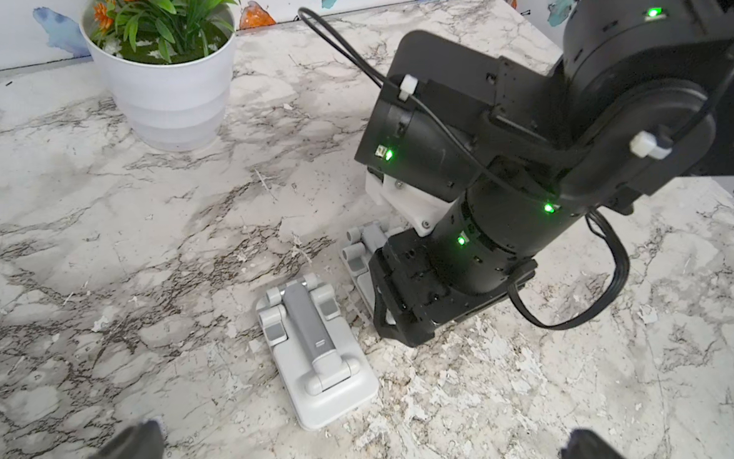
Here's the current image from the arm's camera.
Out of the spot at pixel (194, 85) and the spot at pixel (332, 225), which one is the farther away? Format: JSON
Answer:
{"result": "spot at pixel (332, 225)"}
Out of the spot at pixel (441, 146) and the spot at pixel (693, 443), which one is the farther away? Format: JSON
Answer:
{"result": "spot at pixel (693, 443)"}
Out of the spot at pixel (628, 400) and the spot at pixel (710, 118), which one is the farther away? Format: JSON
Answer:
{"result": "spot at pixel (628, 400)"}
